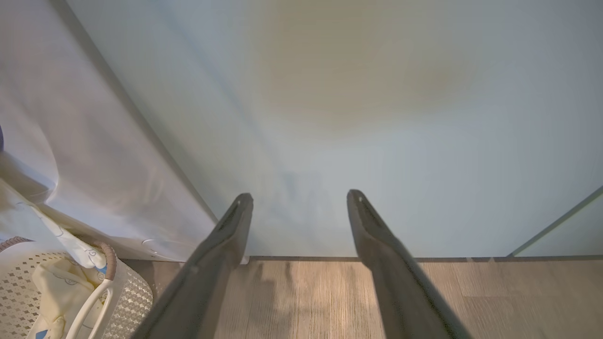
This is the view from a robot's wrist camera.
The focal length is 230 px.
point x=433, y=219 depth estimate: 10.7 inches.
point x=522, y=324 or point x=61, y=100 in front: Point x=61, y=100.
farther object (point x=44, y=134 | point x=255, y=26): Point x=44, y=134.
